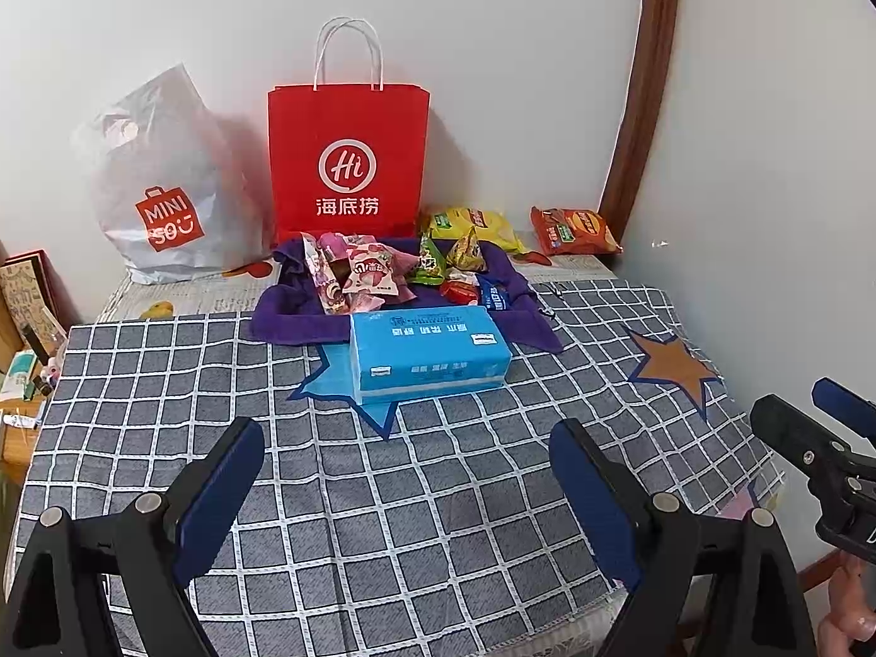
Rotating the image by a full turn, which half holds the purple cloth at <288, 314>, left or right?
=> left
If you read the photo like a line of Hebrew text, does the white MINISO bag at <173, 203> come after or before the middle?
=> after
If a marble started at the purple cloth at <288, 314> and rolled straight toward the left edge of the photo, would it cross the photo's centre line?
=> no
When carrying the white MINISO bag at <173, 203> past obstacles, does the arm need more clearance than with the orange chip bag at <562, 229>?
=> yes
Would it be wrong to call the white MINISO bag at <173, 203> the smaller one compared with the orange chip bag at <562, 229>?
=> yes
